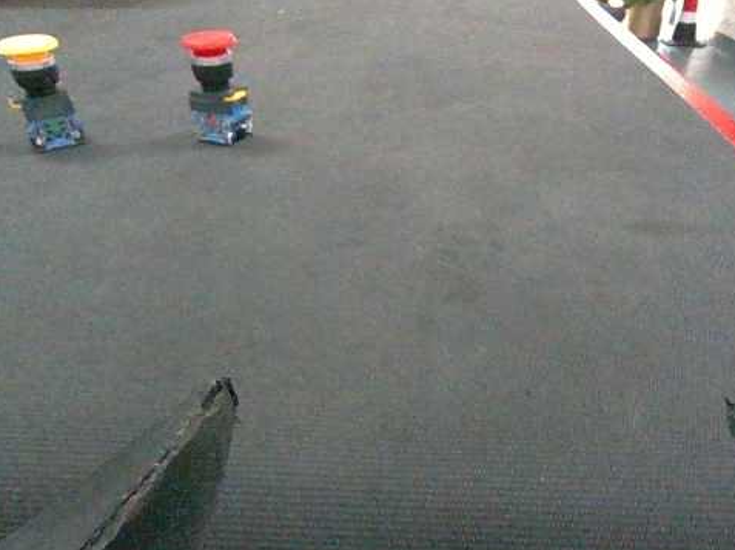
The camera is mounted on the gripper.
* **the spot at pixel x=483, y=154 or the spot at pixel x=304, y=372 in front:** The spot at pixel x=304, y=372
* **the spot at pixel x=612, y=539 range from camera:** 21.1 centimetres
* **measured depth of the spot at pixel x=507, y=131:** 51.6 centimetres
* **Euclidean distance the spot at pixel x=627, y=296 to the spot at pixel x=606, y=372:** 6.1 centimetres
